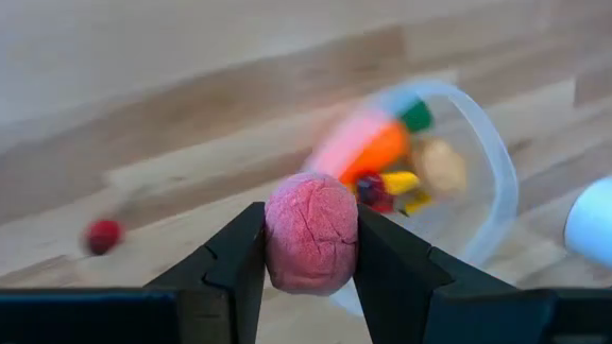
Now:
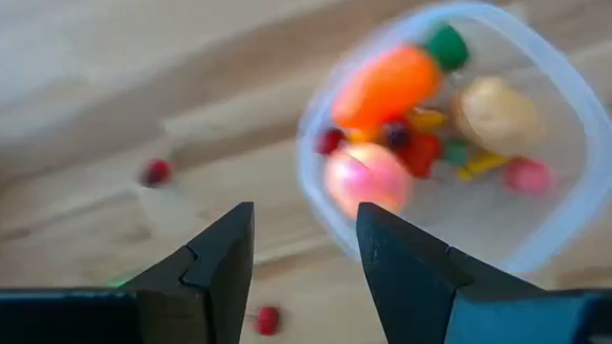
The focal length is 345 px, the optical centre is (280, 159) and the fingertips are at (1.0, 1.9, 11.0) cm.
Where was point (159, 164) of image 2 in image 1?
[108, 224]
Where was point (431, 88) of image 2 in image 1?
[400, 149]
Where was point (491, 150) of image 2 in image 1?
[431, 198]
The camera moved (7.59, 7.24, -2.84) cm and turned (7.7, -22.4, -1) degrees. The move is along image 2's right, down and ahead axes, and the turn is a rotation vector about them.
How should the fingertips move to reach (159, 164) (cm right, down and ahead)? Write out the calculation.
In image 1: (108, 224)
Lens distortion: small
Without the rotation = (108, 224) rotated by (-7.7, 22.4, 1) degrees = (251, 263)
Shift in y = 263 − 164 = 99 px
Pixels from centre = 263 − 159 = 104 px
Depth = (focal length × move down − pixels from centre × move ahead) / shift = (345 × 7.24 − 104 × (-2.84)) / 99 = (2497.8 − (-295.36)) / 99 = 2793.16 / 99 = 28.2 cm
Right of the camera = (x − centre x) × depth / focal length = (159 − 280) × 28.2 / 345 = -9.9 cm
Down from the camera = (y − centre y) × depth / focal length = (164 − 159) × 28.2 / 345 = 0.4 cm
Offset = (right, down, depth) − fingertips = (-9.9, 0.4, 28.2) − (1.0, 1.9, 11.0) = (-10.9, -1.5, 17.2) cm
Between the fingers? no
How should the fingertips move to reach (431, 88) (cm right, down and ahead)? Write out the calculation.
In image 1: (400, 149)
Lens distortion: small
Without the rotation = (400, 149) rotated by (-7.7, 22.4, 1) degrees = (588, 204)
Shift in x = 588 − 431 = 157 px
Pixels from centre = 588 − 280 = 308 px
Depth = (focal length × move right − pixels from centre × move ahead) / shift = (345 × 7.59 − 308 × (-2.84)) / 157 = (2618.55 − (-874.72)) / 157 = 3493.27 / 157 = 22.3 cm
Right of the camera = (x − centre x) × depth / focal length = (431 − 280) × 22.3 / 345 = 9.8 cm
Down from the camera = (y − centre y) × depth / focal length = (88 − 159) × 22.3 / 345 = -4.6 cm
Offset = (right, down, depth) − fingertips = (9.8, -4.6, 22.3) − (1.0, 1.9, 11.0) = (8.8, -6.5, 11.3) cm
Between the fingers? no
